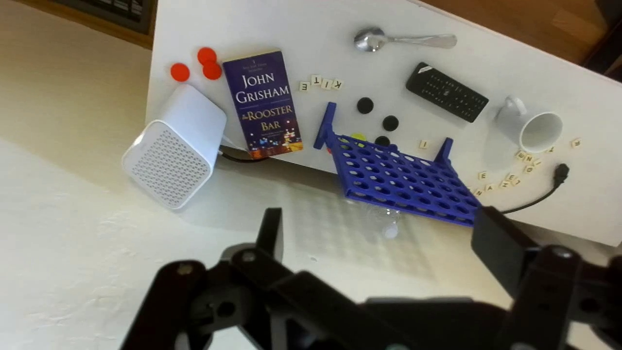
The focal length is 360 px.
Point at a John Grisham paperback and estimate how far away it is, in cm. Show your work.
Position in the image: (264, 104)
Edges: (251, 56), (274, 155)
Apparent size = sqrt((274 - 251)**2 + (155 - 56)**2) = 102 px
True size ~ 18.9 cm
Depth = focal length * true size / apparent size = 360 * 18.9 / 102 = 66.7 cm
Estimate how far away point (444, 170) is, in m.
0.705
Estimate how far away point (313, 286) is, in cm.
9.4
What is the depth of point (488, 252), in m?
0.147
